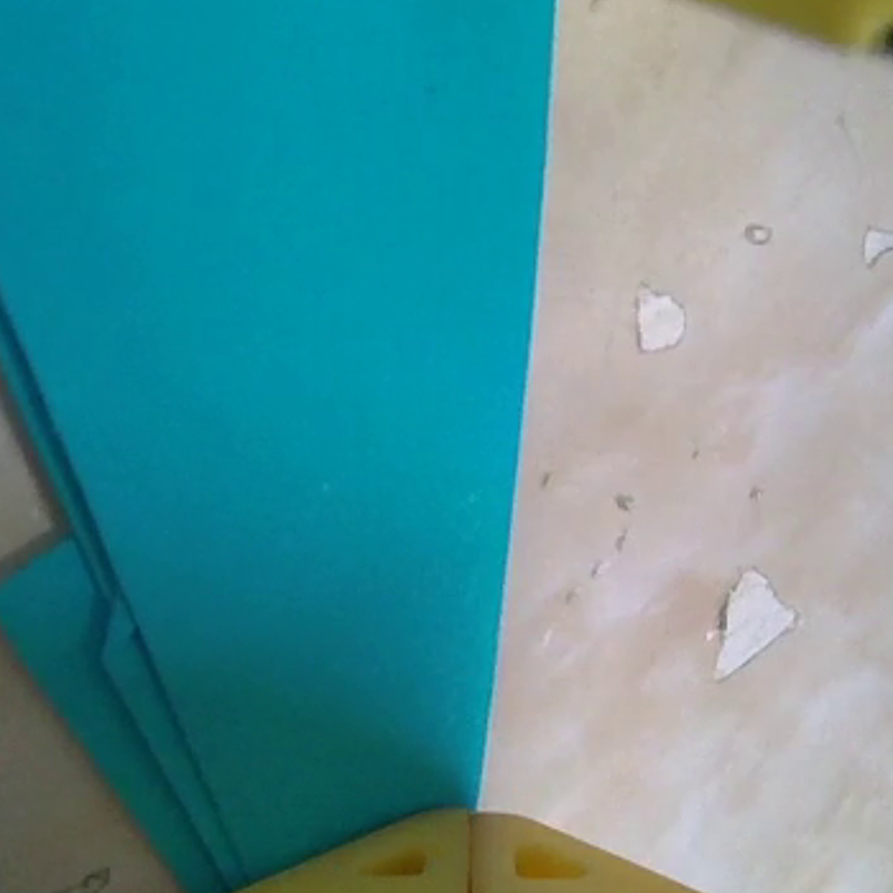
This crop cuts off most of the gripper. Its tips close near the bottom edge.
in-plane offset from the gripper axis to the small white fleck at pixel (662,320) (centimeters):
right: 2 and up: 5
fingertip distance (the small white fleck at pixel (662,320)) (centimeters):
5
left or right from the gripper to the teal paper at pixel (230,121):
left
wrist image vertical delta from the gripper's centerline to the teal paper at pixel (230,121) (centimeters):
up: 7
